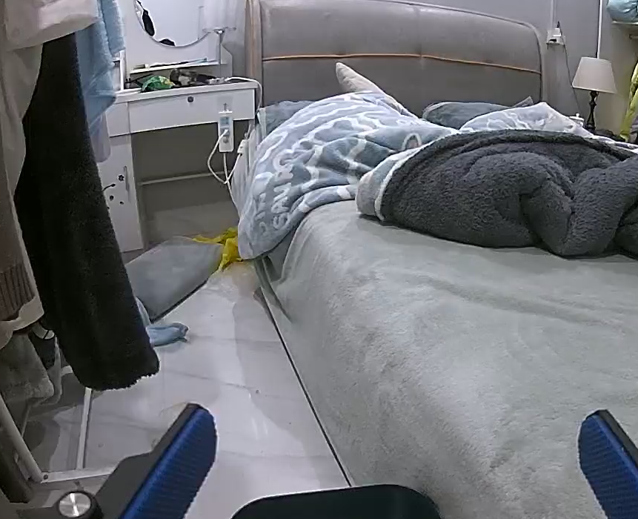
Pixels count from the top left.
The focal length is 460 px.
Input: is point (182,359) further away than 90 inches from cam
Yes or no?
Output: no
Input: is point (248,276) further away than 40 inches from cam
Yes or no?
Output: yes
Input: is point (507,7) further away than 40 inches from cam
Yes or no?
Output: yes
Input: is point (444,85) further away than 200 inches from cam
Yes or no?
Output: no
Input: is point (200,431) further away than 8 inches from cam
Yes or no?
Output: no
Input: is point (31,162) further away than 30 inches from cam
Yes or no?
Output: no
